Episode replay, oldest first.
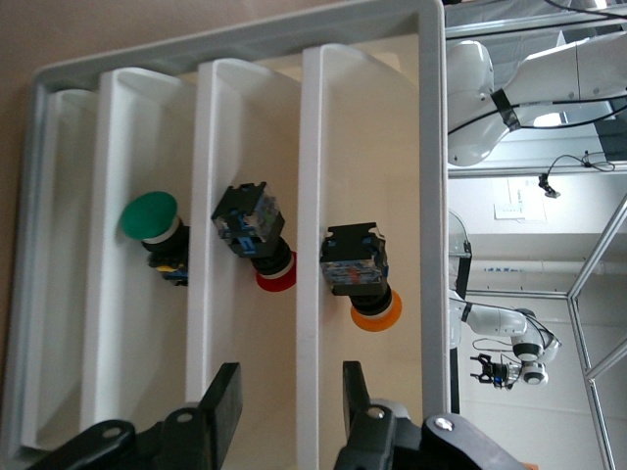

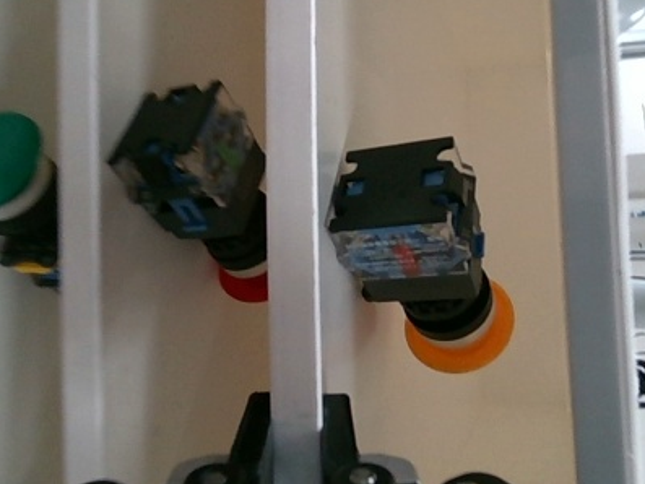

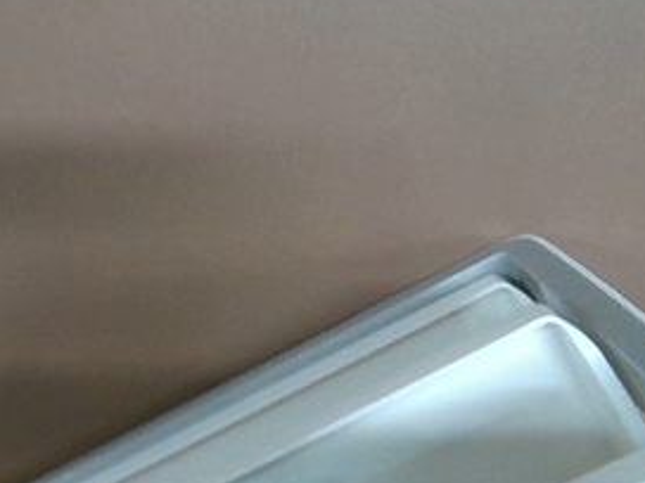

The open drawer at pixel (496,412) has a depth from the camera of 10.3 in.
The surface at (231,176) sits 12.8 in from the camera.
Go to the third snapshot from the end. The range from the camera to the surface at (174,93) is 10.4 in.
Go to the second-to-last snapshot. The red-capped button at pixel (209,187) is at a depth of 7.4 in.
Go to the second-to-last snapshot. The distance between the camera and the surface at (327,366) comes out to 6.4 in.
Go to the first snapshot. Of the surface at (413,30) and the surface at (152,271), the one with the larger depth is the surface at (152,271).
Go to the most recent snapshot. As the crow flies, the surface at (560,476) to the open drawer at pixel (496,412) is 1.0 in.
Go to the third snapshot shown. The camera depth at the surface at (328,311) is 13.6 in.
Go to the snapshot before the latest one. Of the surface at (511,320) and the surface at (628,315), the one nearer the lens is the surface at (628,315).
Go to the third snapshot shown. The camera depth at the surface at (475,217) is 13.4 in.
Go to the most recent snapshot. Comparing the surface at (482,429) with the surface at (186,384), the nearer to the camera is the surface at (482,429).
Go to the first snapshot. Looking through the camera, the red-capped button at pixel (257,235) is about 9.3 in away.
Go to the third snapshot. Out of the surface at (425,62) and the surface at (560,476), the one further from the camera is the surface at (425,62).
